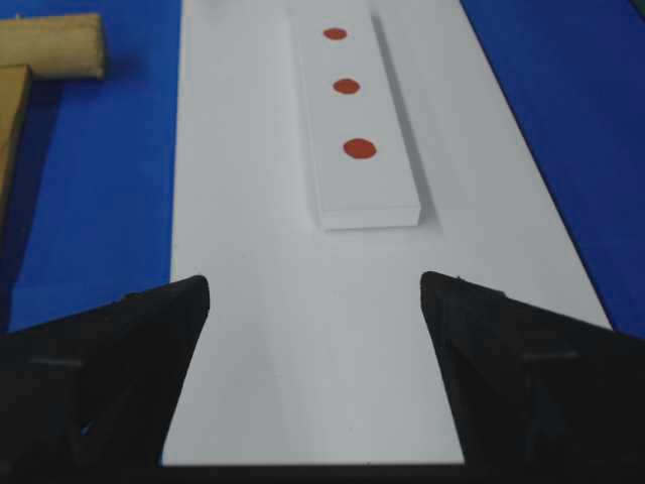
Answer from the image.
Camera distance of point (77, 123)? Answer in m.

About 0.431 meters

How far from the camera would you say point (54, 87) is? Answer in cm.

About 45.6 centimeters

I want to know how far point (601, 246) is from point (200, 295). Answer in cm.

About 28.7 centimeters

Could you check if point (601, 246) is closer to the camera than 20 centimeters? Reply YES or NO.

NO

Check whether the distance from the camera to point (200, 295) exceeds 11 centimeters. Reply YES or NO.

YES

